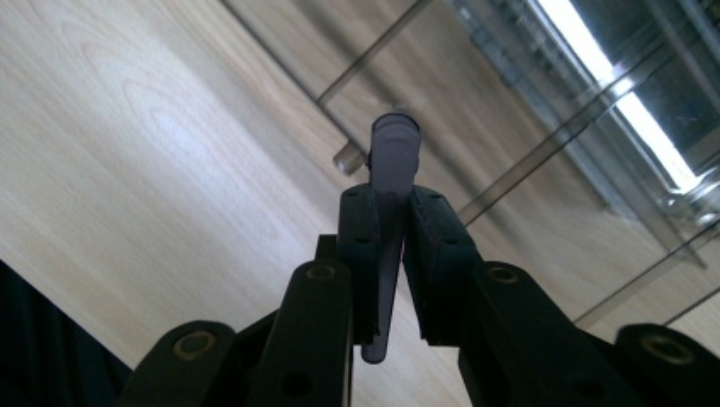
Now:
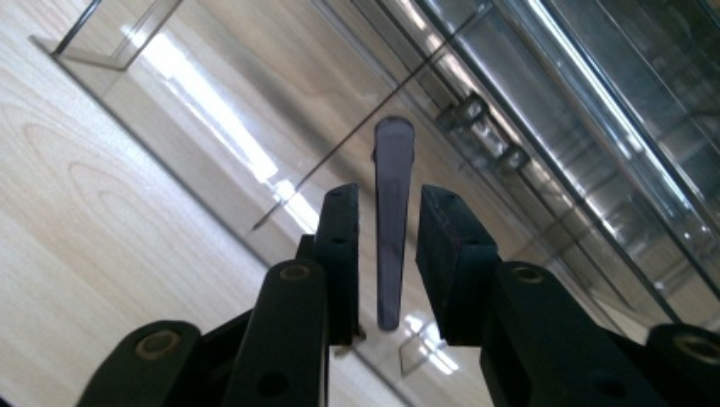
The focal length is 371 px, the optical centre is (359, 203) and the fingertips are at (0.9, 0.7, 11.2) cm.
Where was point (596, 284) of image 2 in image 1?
[613, 206]
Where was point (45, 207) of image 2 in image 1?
[100, 124]
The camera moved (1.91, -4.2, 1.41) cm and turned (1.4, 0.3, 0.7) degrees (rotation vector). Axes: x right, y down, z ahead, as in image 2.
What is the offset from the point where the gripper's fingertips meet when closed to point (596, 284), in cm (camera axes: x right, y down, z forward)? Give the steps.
Same point in image 1: (613, 206)
Lens distortion: small
Corrected for the turn = (613, 206) rotated by (-1.4, -0.3, -0.7) degrees = (610, 212)
Parallax in y = 212 − 284 = -72 px
Pixels from centre = 212 − 203 = 9 px
Depth = (focal length × move down − pixels from centre × move ahead) ÷ parallax = (371 × (-4.2) − 9 × 1.41) ÷ (-72) = (-1558.2 − 12.69) ÷ (-72) = -1570.89 ÷ (-72) = 21.8 cm
Right of the camera ≈ 14.1 cm
Down from the camera ≈ 4.8 cm
From the fingertips = (right, down, depth) − fingertips = (14.1, 4.8, 21.8) − (0.9, 0.7, 11.2) = (13.2, 4.1, 10.6) cm
If I closed now, would that point be between the fingertips? no
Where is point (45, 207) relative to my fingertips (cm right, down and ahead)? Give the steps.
Same point in image 1: (100, 124)
Lens distortion: small
Corrected for the turn = (100, 124) rotated by (-1.4, -0.3, -0.7) degrees = (97, 136)
Parallax in y = 136 − 207 = -71 px
Pixels from centre = 136 − 203 = -67 px
Depth = (focal length × move down − pixels from centre × move ahead) ÷ parallax = (371 × (-4.2) − (-67) × 1.41) ÷ (-71) = (-1558.2 − (-94.47)) ÷ (-71) = -1463.73 ÷ (-71) = 20.6 cm
Right of the camera ≈ -17.7 cm
Down from the camera ≈ 0.3 cm
From the fingertips = (right, down, depth) − fingertips = (-17.7, 0.3, 20.6) − (0.9, 0.7, 11.2) = (-18.6, -0.4, 9.4) cm
If I closed now, would that point be between the fingertips? no
